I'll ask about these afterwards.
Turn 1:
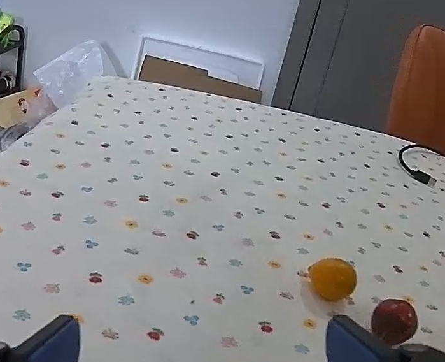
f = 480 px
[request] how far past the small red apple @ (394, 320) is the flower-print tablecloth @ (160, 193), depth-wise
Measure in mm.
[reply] Something like 94 millimetres.
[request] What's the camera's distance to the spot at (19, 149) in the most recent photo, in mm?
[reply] 327 millimetres, roughly.
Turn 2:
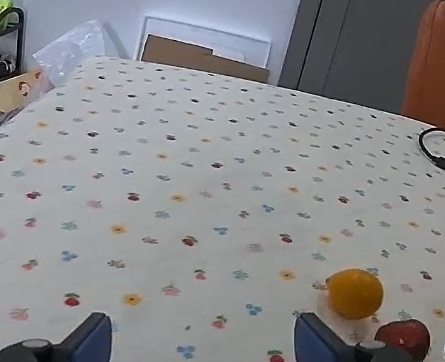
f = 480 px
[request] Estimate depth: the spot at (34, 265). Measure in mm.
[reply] 202 millimetres, roughly.
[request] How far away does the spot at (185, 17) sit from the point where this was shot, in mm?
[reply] The depth is 1632 millimetres.
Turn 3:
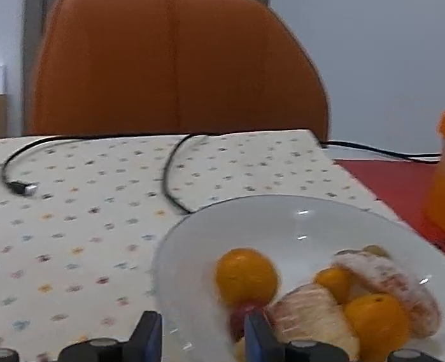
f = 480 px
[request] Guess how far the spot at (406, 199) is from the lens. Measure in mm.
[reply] Around 488 millimetres.
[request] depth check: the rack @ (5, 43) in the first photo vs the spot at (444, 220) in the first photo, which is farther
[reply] The rack @ (5, 43) in the first photo is further away.
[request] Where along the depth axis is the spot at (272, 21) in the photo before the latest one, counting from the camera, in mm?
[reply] That's 1625 millimetres.
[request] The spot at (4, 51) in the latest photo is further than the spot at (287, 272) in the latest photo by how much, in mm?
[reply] The gap is 1158 millimetres.
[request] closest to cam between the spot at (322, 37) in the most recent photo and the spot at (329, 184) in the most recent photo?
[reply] Going with the spot at (329, 184) in the most recent photo.
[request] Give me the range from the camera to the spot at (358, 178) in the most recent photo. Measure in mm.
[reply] Close to 512 millimetres.
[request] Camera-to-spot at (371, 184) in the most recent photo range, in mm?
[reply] Roughly 505 millimetres from the viewpoint.
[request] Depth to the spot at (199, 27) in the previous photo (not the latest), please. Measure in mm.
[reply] Somewhere near 1627 millimetres.
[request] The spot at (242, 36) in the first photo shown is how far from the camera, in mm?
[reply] I'd estimate 1687 millimetres.
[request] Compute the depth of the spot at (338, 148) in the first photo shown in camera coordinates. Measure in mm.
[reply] 485 millimetres or so.
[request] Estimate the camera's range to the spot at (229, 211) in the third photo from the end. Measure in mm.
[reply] Around 322 millimetres.
